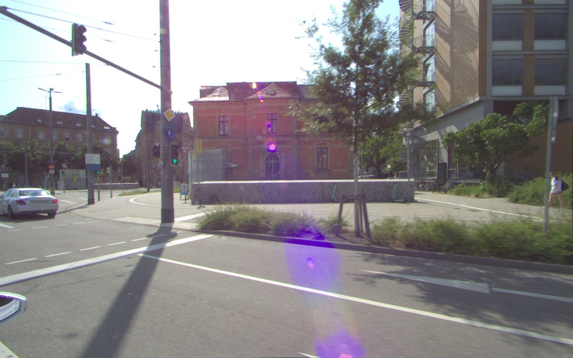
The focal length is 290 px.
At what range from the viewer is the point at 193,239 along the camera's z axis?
28.0 feet

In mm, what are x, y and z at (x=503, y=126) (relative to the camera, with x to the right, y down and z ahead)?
(15053, -3898, 20357)

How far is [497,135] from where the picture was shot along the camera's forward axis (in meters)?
20.2

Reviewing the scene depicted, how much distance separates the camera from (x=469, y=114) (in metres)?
26.1

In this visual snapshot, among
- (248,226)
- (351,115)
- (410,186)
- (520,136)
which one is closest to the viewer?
(351,115)

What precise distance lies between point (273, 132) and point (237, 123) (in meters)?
7.02

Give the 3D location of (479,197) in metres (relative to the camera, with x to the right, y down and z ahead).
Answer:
(13.28, 0.88, 20.24)

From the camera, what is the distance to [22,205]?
44.7ft

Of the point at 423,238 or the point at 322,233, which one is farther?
the point at 322,233

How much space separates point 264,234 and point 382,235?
3299 mm

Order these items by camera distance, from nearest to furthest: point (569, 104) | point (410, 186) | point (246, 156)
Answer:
point (410, 186)
point (569, 104)
point (246, 156)

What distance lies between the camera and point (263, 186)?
19.1m

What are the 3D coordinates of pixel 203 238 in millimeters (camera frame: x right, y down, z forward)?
(-2468, 1536, 8625)

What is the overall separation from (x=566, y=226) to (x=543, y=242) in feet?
2.67

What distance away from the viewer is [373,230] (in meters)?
7.87

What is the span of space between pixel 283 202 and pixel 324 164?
23908 mm

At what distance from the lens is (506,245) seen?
5.81 metres

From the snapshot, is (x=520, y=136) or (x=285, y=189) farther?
(x=520, y=136)

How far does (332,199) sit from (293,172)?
17.9 meters

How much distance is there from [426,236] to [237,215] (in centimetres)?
581

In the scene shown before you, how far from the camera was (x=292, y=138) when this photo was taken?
3572 cm

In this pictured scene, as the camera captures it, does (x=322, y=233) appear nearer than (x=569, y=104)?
Yes

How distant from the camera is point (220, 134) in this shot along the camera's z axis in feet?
122
